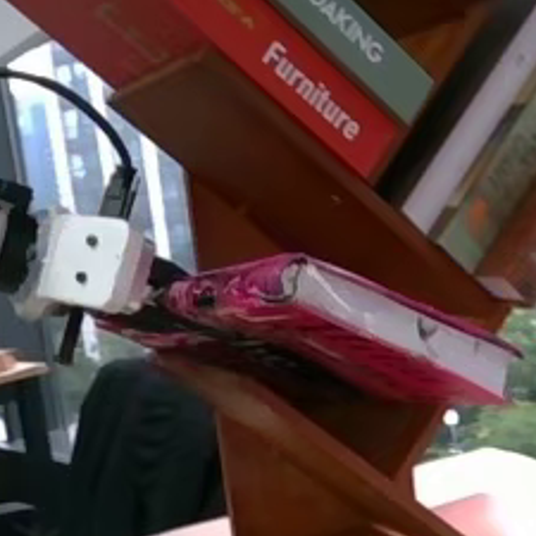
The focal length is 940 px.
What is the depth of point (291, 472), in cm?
64.3
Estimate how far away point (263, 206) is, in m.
0.556
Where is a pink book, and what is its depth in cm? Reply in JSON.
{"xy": [296, 306], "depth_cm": 40.6}
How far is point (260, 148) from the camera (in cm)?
48.9
